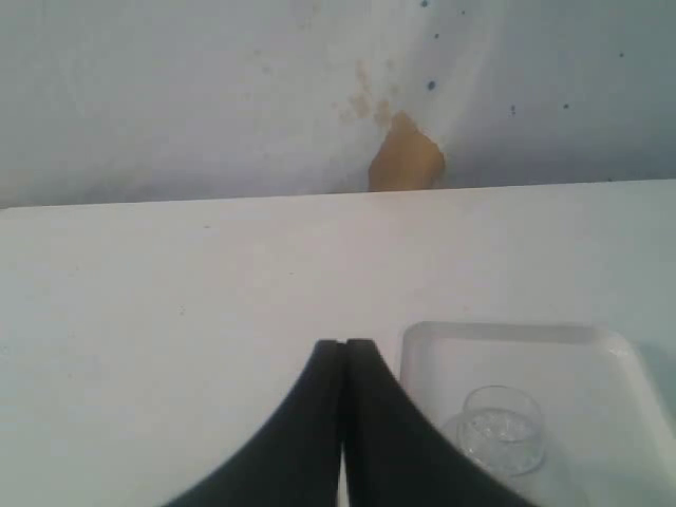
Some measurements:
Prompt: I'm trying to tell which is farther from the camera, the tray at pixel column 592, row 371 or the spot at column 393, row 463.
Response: the tray at pixel column 592, row 371

